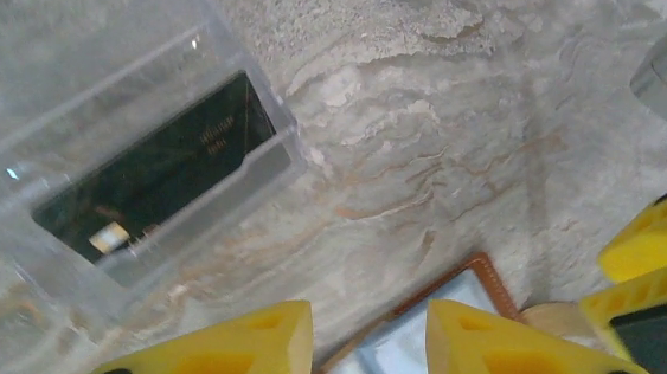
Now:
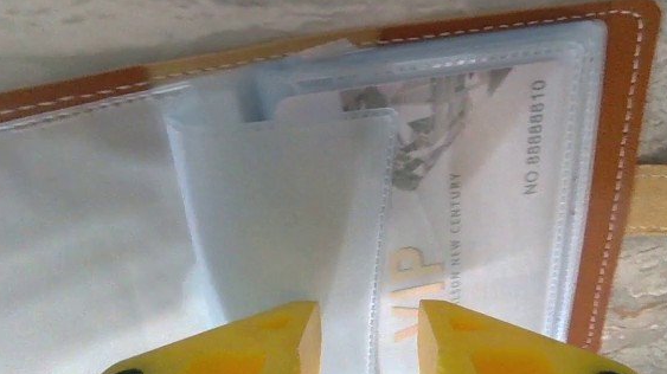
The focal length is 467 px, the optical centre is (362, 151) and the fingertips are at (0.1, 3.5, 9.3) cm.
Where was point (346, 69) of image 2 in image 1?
[389, 334]
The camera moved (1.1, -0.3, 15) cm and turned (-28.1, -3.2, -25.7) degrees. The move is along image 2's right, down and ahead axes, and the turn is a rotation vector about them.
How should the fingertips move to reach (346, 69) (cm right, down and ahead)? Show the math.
Match in image 1: (389, 334)
Lens distortion: too large to triangulate
Depth ≈ 8.5 cm
Right of the camera = (x - centre x) · depth / focal length = (346 - 362) · 8.5 / 467 = -0.3 cm
Down from the camera = (y - centre y) · depth / focal length = (69 - 151) · 8.5 / 467 = -1.5 cm
From the fingertips = (right, down, depth) - fingertips = (-0.3, -1.5, 8.5) - (0.1, 3.5, 9.3) = (-0.4, -5.0, -0.8) cm
Between the fingers? no
